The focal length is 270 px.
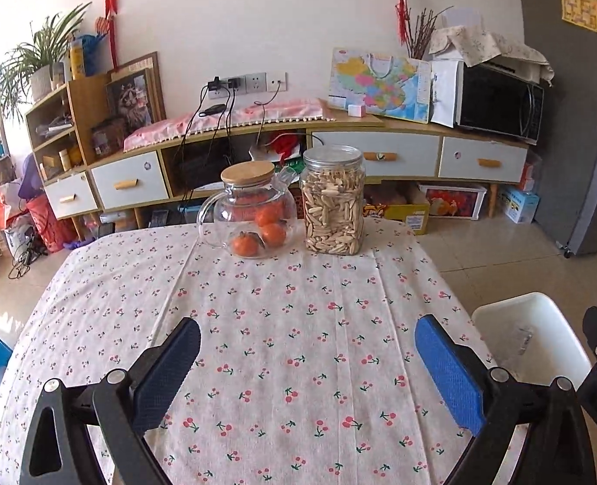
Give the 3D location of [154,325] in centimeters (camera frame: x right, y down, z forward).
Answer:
(-19.4, 11.0, 31.0)

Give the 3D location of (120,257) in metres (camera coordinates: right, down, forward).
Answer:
(-0.351, 0.028, 0.444)

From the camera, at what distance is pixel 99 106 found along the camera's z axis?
2.811ft

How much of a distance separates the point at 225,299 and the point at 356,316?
0.576 ft

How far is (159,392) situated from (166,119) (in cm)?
122.6

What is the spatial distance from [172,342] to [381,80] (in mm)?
1137

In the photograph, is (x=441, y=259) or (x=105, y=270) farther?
(x=441, y=259)

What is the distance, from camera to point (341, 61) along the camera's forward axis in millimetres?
910

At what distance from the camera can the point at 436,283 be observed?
1.150ft

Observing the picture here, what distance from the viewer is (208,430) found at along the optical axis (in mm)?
205

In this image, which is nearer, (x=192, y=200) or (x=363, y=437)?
(x=363, y=437)

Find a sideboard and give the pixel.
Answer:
(269, 131)

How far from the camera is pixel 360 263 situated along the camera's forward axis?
39.1 cm

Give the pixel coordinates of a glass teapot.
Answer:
(247, 215)

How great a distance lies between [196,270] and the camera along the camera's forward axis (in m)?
0.402

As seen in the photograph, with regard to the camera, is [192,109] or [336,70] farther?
[192,109]

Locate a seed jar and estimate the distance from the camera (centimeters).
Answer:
(333, 202), 37.3 centimeters

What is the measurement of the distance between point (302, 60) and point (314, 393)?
44.95 inches

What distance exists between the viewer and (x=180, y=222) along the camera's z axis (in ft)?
3.353

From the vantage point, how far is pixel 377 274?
36.8 cm

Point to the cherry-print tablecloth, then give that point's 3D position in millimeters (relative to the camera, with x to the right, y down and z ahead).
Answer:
(269, 305), at (-38, 81, 341)
